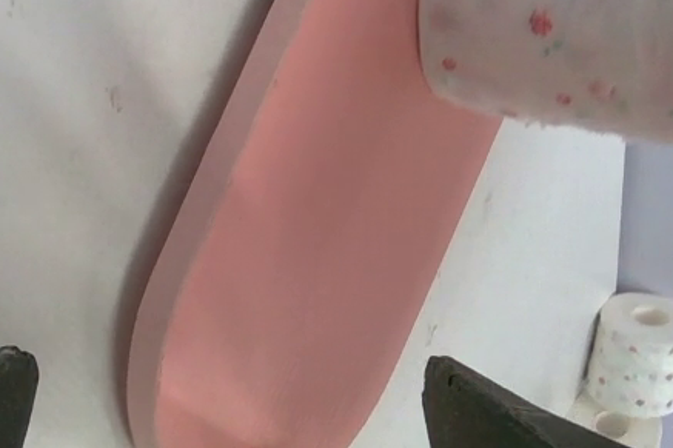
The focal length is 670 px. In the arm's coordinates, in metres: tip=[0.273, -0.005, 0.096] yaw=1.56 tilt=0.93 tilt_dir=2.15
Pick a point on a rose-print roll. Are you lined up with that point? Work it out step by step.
Rose-print roll: at (613, 19)
Spot straight below the gripper: (17, 263)
Gap right in the picture ~ 0.164 m
Gap up in the picture ~ 0.070 m
Picture right, in the arm's axes = (cos(yaw), sin(yaw)) = (cos(1.56), sin(1.56)) = (0.011, 1.000)
Picture up, in the arm's axes = (-sin(yaw), cos(yaw)) = (-1.000, 0.011)
Move = gap right * picture right + gap up * picture up = 0.164 * (0.011, 1.000) + 0.070 * (-1.000, 0.011) = (-0.068, 0.165) m
Goal = tip + move = (0.273, -0.005) + (-0.068, 0.165) = (0.205, 0.160) m
Length of the move = sqrt((-0.068)**2 + 0.165**2) = 0.178 m
Lined up (within 0.02 m)? 0.178 >= 0.02, so no
